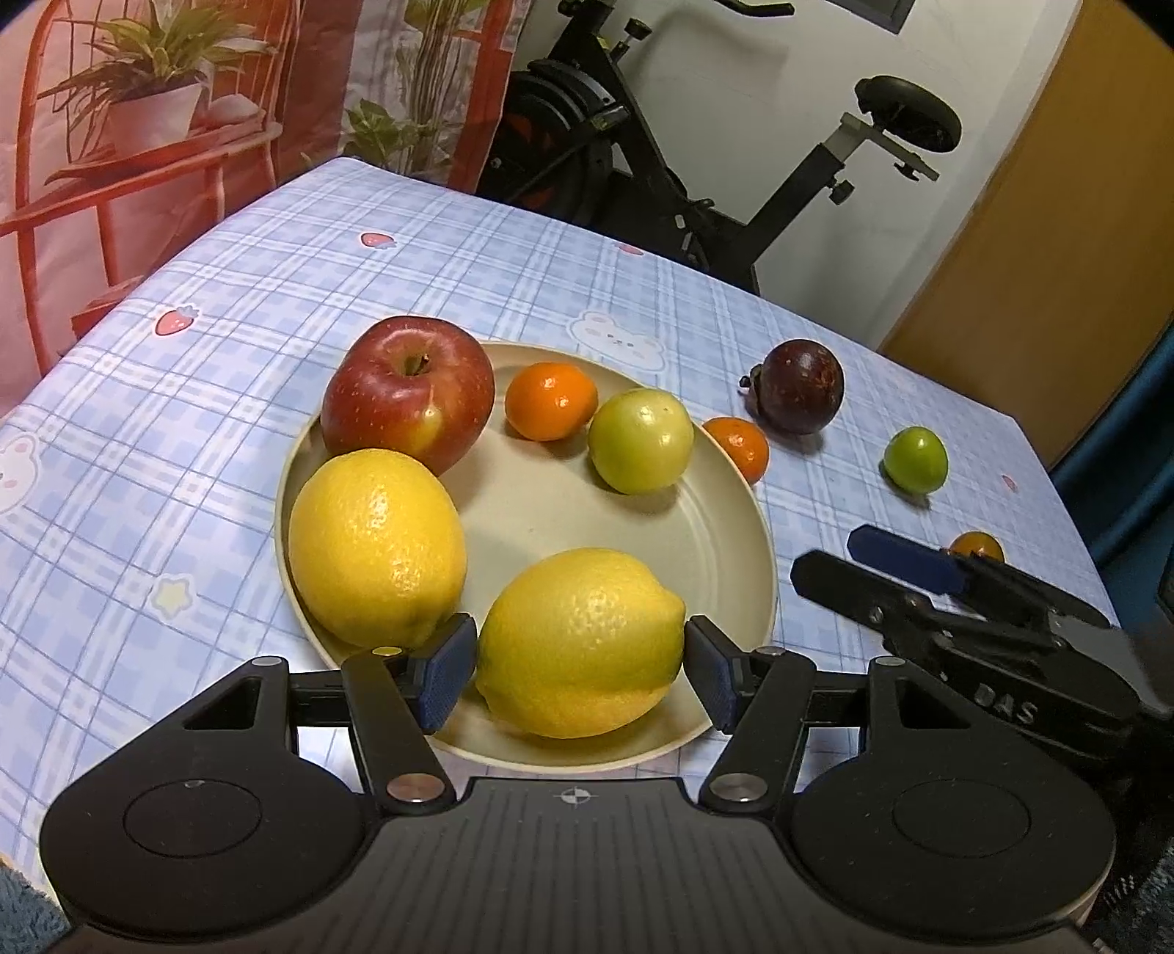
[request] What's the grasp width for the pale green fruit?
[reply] 4.7 centimeters
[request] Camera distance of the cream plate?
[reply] 23.5 centimeters
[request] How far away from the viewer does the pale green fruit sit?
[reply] 22.3 centimeters
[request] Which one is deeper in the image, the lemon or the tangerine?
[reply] the tangerine
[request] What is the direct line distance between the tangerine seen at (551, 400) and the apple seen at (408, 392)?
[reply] 7.4 centimeters
